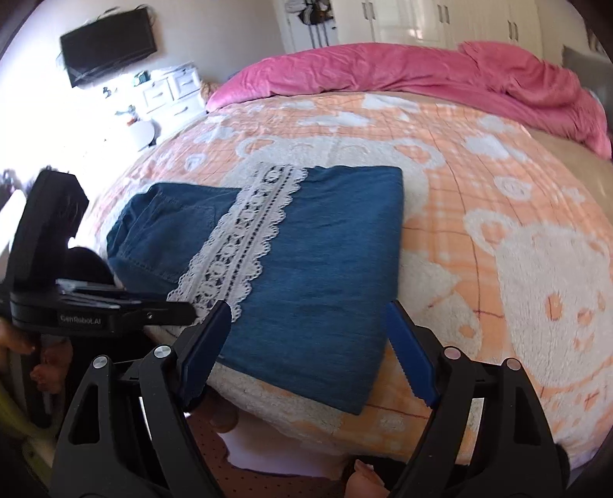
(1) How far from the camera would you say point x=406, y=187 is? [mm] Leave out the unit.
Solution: 258
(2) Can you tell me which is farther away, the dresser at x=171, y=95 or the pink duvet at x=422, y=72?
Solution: dresser
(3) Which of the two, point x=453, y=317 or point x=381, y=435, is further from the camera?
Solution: point x=453, y=317
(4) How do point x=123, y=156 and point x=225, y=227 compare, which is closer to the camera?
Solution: point x=225, y=227
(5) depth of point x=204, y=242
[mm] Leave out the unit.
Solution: 227
